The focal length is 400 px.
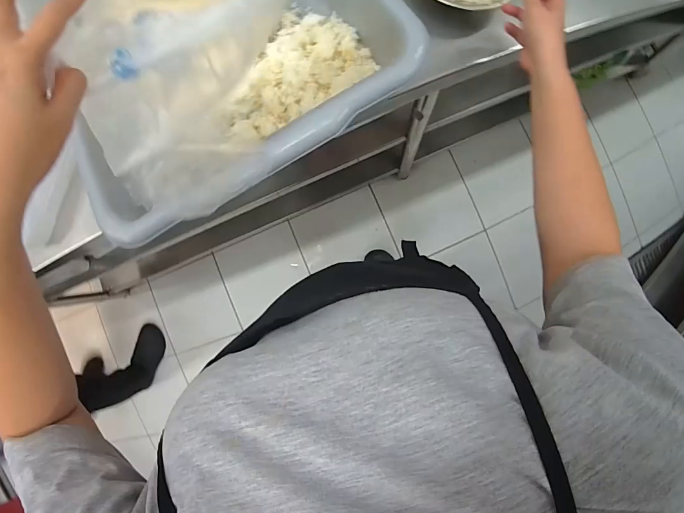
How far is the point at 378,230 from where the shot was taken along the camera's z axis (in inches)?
51.21

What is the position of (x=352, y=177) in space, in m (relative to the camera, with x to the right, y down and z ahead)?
(0.035, -0.246, 1.233)

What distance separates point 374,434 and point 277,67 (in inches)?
16.03

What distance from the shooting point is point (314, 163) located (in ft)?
2.68

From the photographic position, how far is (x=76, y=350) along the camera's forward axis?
4.589 feet

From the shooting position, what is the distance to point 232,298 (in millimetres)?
1374

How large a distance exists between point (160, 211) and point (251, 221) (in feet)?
3.36

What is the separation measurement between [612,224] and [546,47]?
17.3 centimetres

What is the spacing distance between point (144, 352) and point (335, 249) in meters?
0.86

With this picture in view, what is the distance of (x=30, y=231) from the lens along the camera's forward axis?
19.35 inches

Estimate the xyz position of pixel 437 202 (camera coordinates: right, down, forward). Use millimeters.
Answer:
(319, -174, 1281)

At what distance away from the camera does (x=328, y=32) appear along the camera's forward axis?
16.65 inches

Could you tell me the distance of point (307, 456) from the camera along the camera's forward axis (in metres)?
0.17

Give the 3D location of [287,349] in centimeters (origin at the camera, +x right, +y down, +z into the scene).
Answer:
(-3.1, 5.5, 22.6)

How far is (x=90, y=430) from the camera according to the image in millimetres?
237

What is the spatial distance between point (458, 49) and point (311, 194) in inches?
35.13

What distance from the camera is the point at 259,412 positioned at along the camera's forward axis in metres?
0.20
